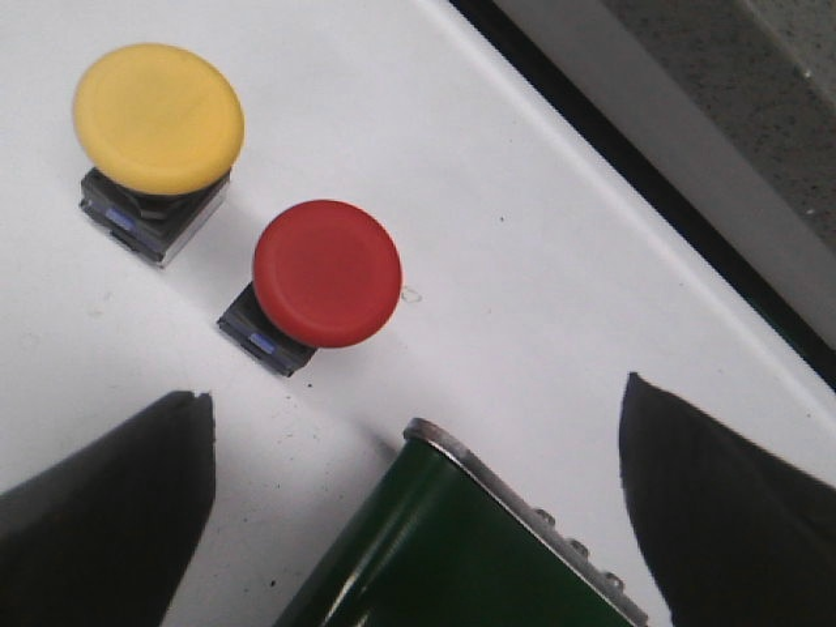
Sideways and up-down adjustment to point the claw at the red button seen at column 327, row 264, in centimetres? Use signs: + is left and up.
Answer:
[+2.2, +2.1]
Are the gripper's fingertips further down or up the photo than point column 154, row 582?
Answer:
up
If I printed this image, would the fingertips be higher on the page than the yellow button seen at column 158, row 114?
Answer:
no
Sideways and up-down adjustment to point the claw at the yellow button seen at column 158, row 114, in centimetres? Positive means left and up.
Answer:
[+6.0, +5.6]
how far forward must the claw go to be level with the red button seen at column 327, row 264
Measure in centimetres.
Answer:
5.6
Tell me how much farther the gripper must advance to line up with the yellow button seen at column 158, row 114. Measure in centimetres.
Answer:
6.1
